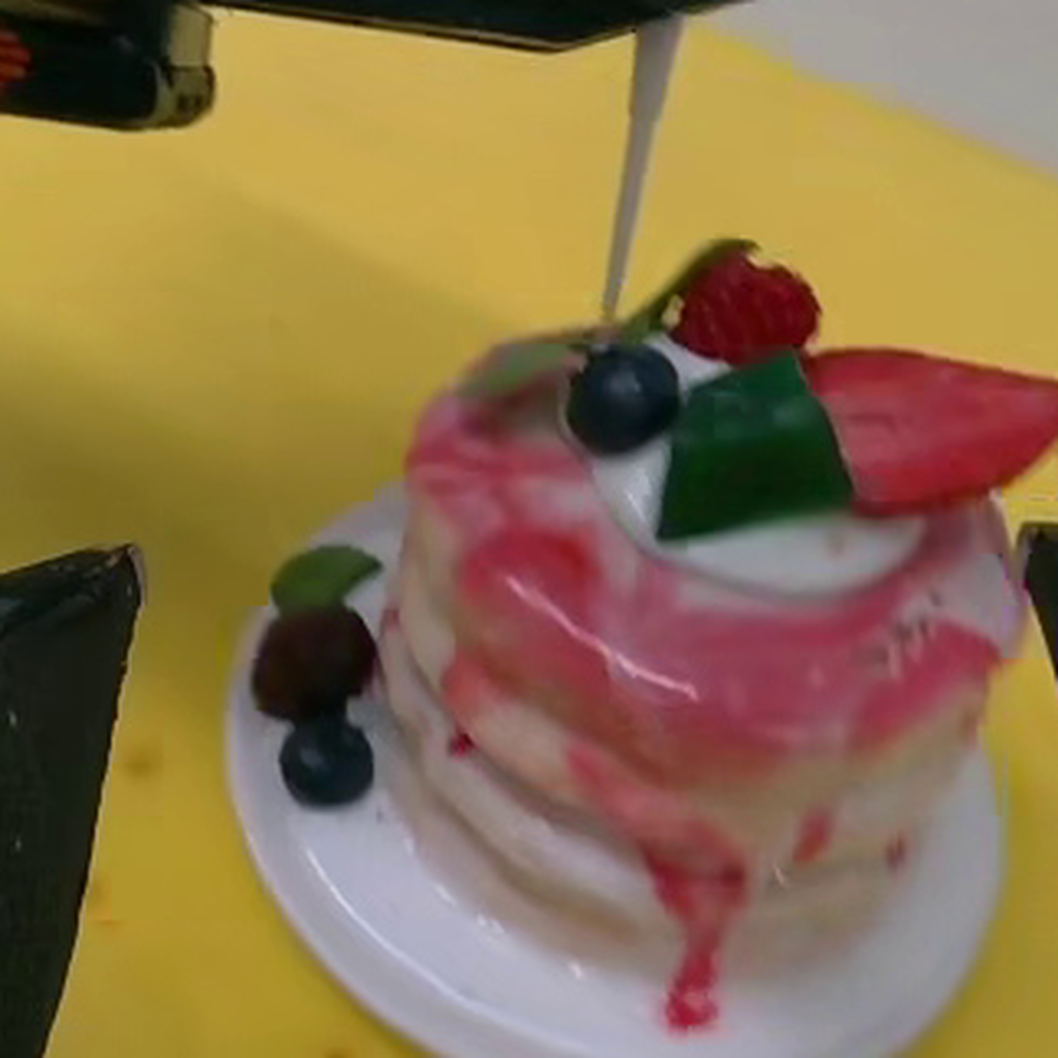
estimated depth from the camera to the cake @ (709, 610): 150 mm.
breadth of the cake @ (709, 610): 78 mm.
